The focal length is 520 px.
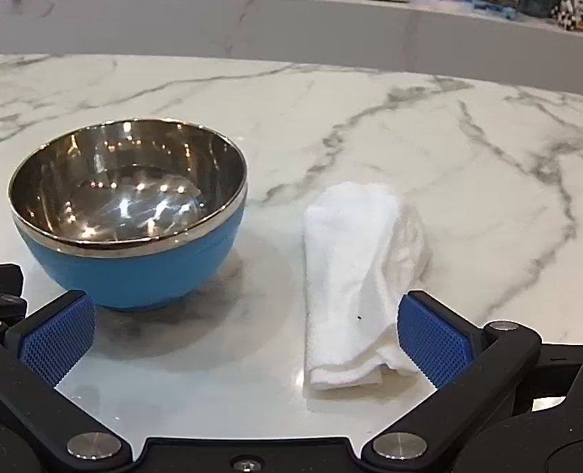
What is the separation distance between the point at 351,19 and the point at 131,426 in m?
1.432

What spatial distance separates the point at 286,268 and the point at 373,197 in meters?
0.071

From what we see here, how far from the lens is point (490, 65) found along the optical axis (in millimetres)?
1450

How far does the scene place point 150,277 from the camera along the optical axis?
23.1 centimetres

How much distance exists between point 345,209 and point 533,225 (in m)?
0.159

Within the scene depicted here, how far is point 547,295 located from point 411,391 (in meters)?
0.125

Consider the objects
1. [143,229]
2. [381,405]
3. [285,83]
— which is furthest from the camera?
[285,83]

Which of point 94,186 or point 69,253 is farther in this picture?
point 94,186

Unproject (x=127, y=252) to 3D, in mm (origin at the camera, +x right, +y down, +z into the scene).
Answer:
(-70, 8, 217)

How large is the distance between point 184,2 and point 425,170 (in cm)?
129.0

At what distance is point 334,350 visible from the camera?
24.5cm

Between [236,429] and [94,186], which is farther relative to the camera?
[94,186]

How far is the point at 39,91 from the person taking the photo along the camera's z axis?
53.2 cm

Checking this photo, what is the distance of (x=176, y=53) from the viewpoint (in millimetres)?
1539

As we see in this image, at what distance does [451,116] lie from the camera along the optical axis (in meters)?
0.520

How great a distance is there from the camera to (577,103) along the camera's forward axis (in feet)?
1.920

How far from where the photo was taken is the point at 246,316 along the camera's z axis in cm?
28.7

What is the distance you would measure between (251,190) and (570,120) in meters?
0.402

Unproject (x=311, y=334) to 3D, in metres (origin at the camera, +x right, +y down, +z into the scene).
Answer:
(0.010, 0.050, 0.263)

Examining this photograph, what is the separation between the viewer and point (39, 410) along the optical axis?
0.063 m

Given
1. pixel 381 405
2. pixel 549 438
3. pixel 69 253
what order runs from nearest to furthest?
pixel 549 438, pixel 69 253, pixel 381 405

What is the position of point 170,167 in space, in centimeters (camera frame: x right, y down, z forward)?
(-7.3, -4.1, 30.6)

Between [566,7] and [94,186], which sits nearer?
[94,186]
